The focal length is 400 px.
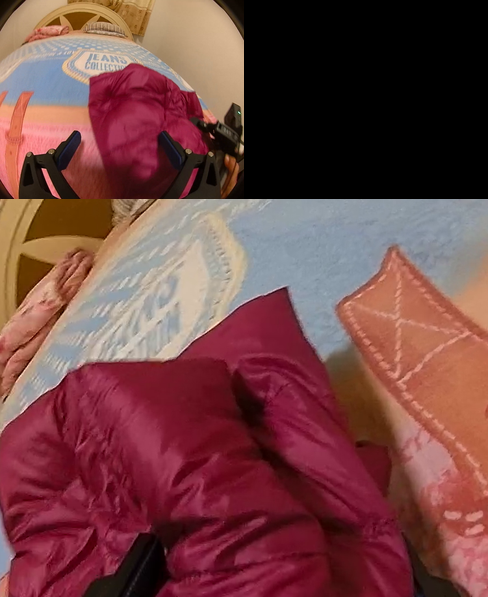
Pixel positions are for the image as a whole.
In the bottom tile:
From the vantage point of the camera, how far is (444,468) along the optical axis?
145 mm

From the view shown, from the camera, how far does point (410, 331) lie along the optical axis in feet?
0.65

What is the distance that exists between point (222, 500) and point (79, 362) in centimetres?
65.2

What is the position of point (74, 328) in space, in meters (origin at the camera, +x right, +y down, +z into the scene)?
(-0.416, -0.173, 0.907)

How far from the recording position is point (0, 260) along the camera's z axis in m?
1.54

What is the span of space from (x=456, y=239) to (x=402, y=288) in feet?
0.17

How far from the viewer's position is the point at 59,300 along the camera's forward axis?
1198 mm

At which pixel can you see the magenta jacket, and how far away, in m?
(238, 541), 0.086 m

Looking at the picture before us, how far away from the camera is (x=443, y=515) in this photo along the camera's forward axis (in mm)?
132

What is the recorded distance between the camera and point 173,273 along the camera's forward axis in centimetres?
54.3

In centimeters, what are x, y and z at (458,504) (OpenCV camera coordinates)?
(8.0, 3.9, 13.1)

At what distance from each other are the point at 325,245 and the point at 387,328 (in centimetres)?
12.7

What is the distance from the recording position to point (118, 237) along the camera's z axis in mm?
1343

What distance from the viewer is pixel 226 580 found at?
83 mm

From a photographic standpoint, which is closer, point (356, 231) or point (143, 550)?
point (143, 550)

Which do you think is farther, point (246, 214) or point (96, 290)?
point (96, 290)

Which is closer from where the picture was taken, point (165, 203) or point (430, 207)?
point (430, 207)

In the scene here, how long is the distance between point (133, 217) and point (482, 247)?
1360mm
